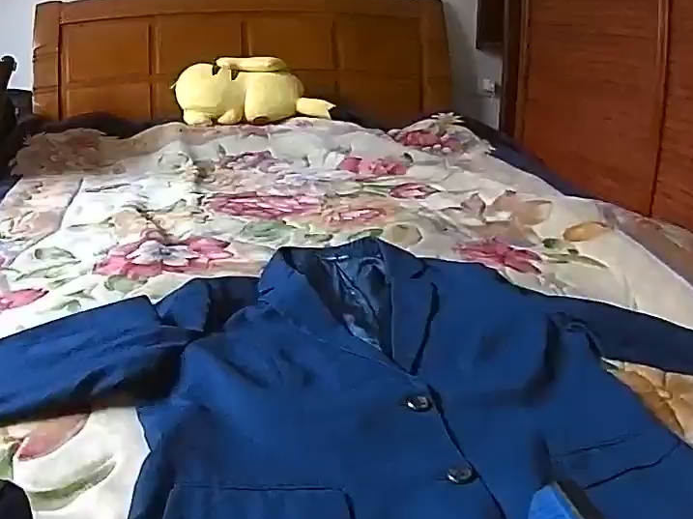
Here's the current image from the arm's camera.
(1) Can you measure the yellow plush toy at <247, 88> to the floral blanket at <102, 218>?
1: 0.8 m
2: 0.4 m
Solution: 1
